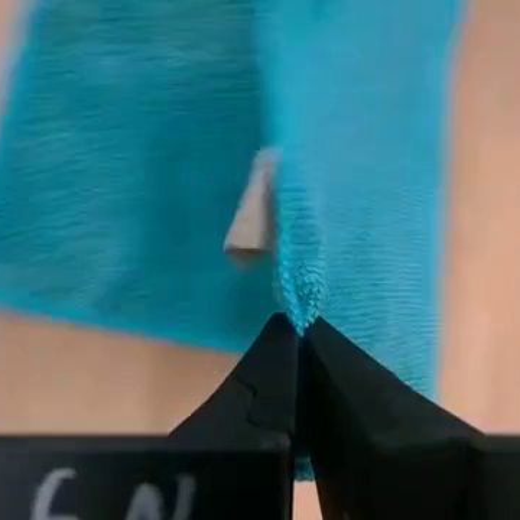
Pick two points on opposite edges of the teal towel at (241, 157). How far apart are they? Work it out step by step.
True size ≈ 17.1 cm
Endpoints: (3, 112), (443, 196)
Size in pixels = √((443 - 3)² + (196 - 112)²) = 448 px
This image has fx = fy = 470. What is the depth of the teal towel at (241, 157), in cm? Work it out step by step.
Distance from the camera = focal length × true size / size in pixels = 470 × 17.1 / 448 = 17.9 cm
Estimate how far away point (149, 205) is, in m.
0.167
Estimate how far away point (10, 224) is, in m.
0.154
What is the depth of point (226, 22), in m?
0.175
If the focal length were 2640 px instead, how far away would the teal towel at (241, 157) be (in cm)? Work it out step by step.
Distance from the camera = focal length × true size / size in pixels = 2640 × 17.1 / 448 = 100.8 cm
